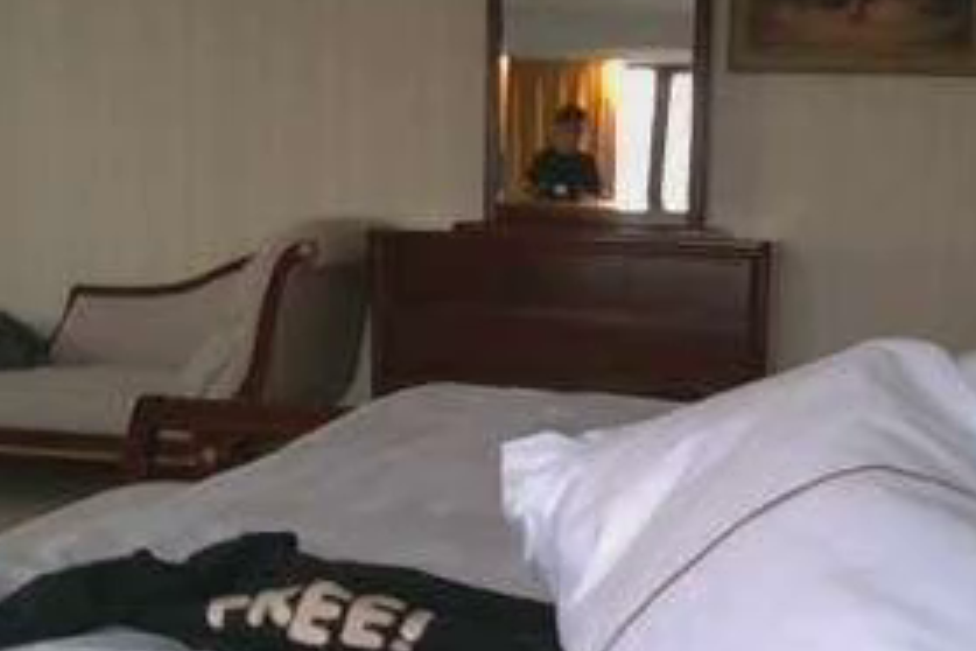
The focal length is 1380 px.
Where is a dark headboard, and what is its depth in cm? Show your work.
Pixel: (522, 302)
Opposite edges: (370, 303), (769, 313)
Apparent size = sqrt((769 - 370)**2 + (313 - 303)**2) = 399 px
Real size ~ 113.5 cm
Distance = focal length * real size / apparent size = 1380 * 113.5 / 399 = 392.6 cm
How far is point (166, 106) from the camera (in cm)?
439.6
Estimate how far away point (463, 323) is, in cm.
390.8
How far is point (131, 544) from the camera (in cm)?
133.2
